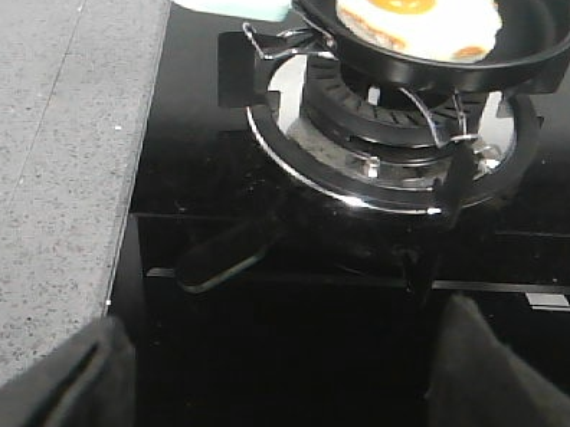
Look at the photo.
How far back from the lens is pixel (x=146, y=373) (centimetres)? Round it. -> 30 centimetres from the camera.
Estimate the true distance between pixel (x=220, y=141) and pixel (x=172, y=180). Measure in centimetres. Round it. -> I get 4 centimetres.
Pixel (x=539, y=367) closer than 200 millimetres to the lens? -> No.
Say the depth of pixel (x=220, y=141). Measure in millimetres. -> Looks like 410 millimetres.
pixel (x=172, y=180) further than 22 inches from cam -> No.
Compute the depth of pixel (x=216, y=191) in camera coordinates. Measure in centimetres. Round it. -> About 38 centimetres from the camera.
